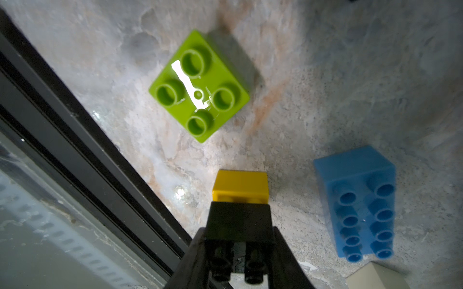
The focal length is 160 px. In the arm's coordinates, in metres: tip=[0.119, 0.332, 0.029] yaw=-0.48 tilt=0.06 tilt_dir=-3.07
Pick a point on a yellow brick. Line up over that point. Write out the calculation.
Yellow brick: pixel (240, 187)
Spot straight below the gripper: (236, 235)
Gap right in the picture ≈ 0.001 m
Gap up in the picture ≈ 0.026 m
Picture right, in the arm's axes = (cos(yaw), sin(yaw)) = (cos(-0.48), sin(-0.48)) = (0.887, -0.462)
Picture up, in the arm's axes = (-sin(yaw), cos(yaw)) = (0.462, 0.887)
Move = gap right * picture right + gap up * picture up = 0.001 * (0.887, -0.462) + 0.026 * (0.462, 0.887) = (0.013, 0.023) m
New position = tip + move = (0.119, 0.332) + (0.013, 0.023) = (0.132, 0.355) m
Distance to move = sqrt(0.013^2 + 0.023^2) = 0.026 m
Lined up before moving (within 0.02 m)? 0.026 >= 0.02, so no
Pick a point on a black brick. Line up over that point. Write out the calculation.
Black brick: pixel (239, 225)
Spot straight below the gripper: (236, 235)
Gap right in the picture ≈ 0.001 m
Gap up in the picture ≈ 0.021 m
Picture right, in the arm's axes = (cos(yaw), sin(yaw)) = (cos(-0.48), sin(-0.48)) = (0.887, -0.462)
Picture up, in the arm's axes = (-sin(yaw), cos(yaw)) = (0.462, 0.887)
Move = gap right * picture right + gap up * picture up = 0.001 * (0.887, -0.462) + 0.021 * (0.462, 0.887) = (0.011, 0.018) m
New position = tip + move = (0.119, 0.332) + (0.011, 0.018) = (0.130, 0.350) m
Distance to move = sqrt(0.011^2 + 0.018^2) = 0.021 m
Lined up before moving (within 0.02 m)? 0.021 >= 0.02, so no
